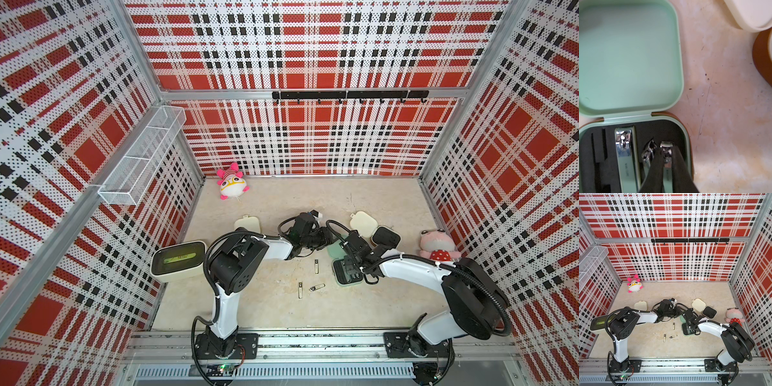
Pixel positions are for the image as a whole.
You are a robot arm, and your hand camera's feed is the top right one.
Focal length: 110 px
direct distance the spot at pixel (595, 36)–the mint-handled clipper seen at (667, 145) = 129 millimetres
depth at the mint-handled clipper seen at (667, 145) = 107 millimetres
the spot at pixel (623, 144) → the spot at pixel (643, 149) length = 21 millimetres
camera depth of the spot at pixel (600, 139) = 97 millimetres
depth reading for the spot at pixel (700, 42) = 126 millimetres
